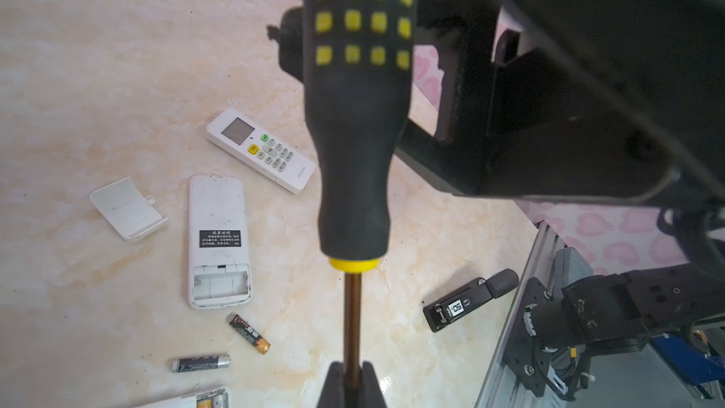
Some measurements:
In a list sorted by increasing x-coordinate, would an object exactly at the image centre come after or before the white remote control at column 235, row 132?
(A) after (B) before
A
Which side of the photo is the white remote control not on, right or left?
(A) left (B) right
B
